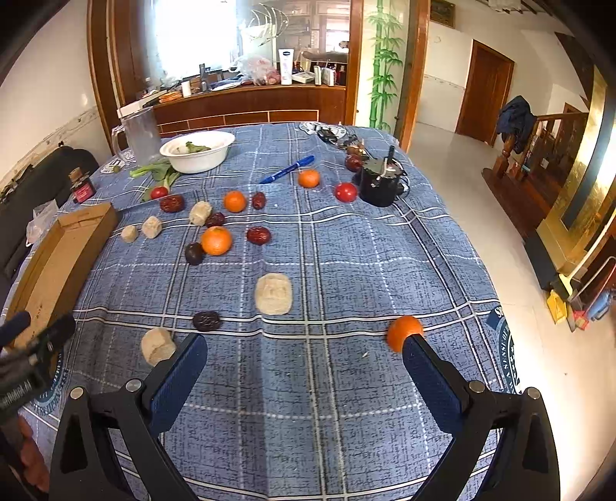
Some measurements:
How far are the black cup at (379, 185) and the blue pen at (287, 169) from each other? (Unit: inches) Leave out the unit.
6.7
Estimate the true distance between point (328, 352) and point (333, 223). (Unit: inches) Leave out the unit.
6.5
Give the depth of point (467, 349) relative to the camera. (Unit: inches) Leave out the unit.
6.9
